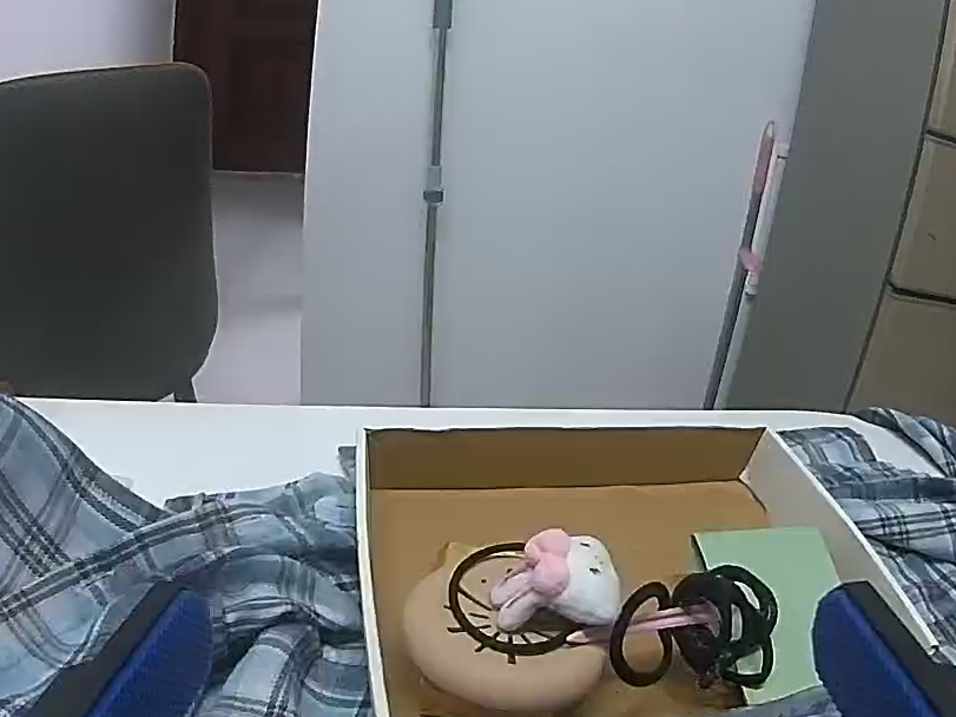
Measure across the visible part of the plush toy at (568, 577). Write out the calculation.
Actual span: about 4.5 cm
Edge pixels: (500, 581), (618, 575)
Apparent span = sqrt((618 - 500)^2 + (581 - 575)^2) = 118 px
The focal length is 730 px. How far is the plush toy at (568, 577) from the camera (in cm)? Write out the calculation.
Depth = focal length * actual span / apparent span = 730 * 4.5 / 118 = 27.8 cm
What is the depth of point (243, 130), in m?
3.70
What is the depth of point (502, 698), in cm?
24.0
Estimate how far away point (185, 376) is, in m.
1.14
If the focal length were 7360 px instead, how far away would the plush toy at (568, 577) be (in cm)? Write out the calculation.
Depth = focal length * actual span / apparent span = 7360 * 4.5 / 118 = 280.7 cm
